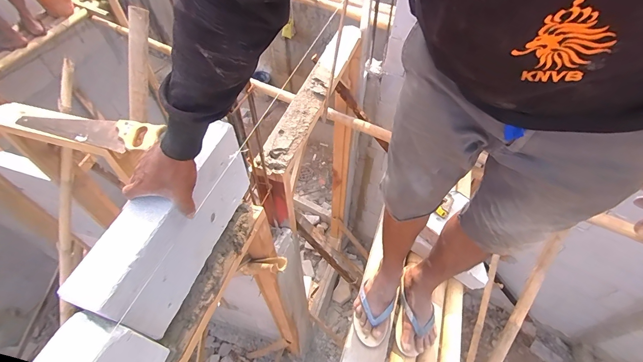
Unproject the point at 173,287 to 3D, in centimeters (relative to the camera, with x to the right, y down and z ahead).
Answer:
(-25.9, 18.6, 55.1)

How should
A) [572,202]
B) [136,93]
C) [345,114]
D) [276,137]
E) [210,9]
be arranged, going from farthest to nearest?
[345,114] → [136,93] → [276,137] → [572,202] → [210,9]

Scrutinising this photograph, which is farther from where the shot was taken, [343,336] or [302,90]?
[343,336]

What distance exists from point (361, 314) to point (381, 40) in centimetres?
141.4

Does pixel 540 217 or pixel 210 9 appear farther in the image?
pixel 540 217

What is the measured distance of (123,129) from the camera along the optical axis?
0.96m

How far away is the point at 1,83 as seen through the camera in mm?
1836

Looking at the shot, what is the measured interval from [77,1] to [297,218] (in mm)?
2180

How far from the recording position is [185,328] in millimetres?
609

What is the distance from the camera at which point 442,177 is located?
60.9cm

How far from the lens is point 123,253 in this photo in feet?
1.47

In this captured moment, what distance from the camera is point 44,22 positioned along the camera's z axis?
1906mm

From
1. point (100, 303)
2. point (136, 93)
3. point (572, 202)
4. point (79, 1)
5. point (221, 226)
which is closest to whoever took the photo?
point (100, 303)

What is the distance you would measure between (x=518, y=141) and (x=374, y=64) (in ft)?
4.73

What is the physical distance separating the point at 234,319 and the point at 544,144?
2.22m

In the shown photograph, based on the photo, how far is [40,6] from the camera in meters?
1.93

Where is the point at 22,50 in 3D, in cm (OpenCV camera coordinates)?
(-170.0, -73.9, 178.7)

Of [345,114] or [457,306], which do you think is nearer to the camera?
[457,306]

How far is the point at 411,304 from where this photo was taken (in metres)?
0.91

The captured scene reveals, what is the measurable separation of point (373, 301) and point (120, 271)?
69.2 cm

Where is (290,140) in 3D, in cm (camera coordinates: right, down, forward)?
(-9.4, -12.4, 95.0)

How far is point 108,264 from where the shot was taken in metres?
0.44

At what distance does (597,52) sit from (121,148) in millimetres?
1051
